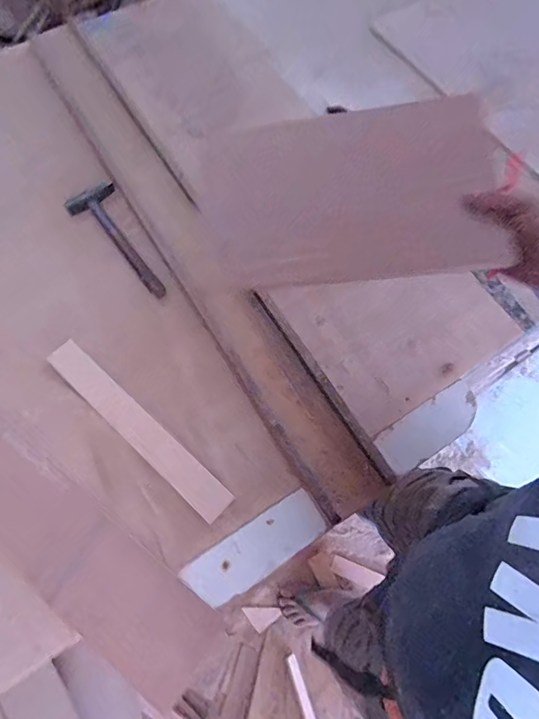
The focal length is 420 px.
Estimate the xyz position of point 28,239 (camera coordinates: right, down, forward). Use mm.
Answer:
(-459, -228, 809)

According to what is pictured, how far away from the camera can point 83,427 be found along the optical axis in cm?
66.2

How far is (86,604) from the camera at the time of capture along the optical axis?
58.1 cm

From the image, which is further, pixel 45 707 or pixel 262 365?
pixel 45 707

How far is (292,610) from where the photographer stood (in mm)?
1244

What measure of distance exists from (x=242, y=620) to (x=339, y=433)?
880mm

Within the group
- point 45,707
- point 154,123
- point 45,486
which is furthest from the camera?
point 45,707

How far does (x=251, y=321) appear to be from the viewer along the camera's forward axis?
27.85 inches

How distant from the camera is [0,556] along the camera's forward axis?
0.602 meters

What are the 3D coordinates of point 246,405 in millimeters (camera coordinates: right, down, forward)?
(-37, 74, 687)

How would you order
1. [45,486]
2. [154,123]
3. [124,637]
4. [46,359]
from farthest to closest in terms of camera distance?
[154,123]
[46,359]
[45,486]
[124,637]

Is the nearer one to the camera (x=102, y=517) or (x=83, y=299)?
(x=102, y=517)

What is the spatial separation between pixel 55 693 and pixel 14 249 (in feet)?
3.548

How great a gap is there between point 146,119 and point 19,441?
2.286 feet

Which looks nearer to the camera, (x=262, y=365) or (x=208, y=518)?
(x=208, y=518)

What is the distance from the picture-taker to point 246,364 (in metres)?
0.687

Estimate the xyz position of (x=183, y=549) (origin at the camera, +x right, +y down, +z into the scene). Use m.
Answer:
(-0.124, 0.272, 0.608)

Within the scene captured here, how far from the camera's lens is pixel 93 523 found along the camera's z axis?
620mm

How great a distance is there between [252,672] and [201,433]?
3.012 feet

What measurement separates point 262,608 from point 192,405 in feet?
2.834

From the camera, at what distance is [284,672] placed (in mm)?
1183

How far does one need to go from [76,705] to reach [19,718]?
0.128m

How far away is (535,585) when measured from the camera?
24.1 centimetres
